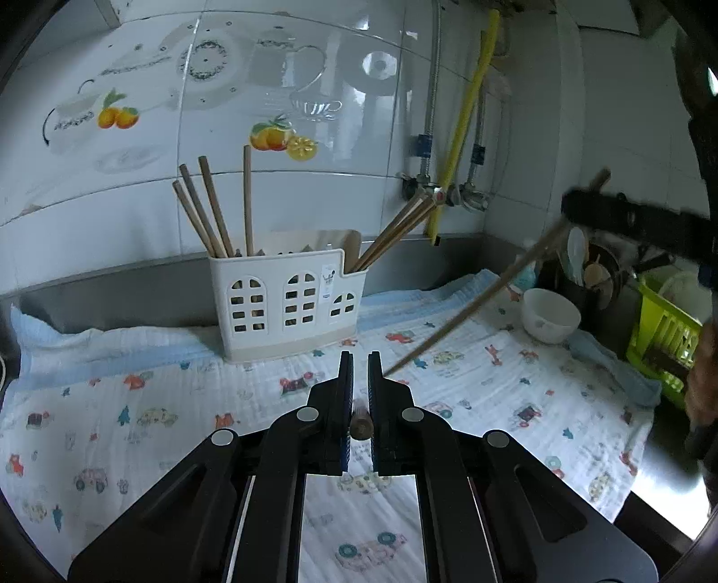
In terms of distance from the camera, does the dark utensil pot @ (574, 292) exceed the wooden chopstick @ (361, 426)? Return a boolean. true
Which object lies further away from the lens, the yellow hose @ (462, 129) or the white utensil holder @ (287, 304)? the yellow hose
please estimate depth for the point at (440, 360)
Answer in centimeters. around 36.4 cm
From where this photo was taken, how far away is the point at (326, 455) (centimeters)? around 6.6 cm
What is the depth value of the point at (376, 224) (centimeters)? around 47.9 cm
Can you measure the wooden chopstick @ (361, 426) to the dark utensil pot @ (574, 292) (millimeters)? around 557 mm
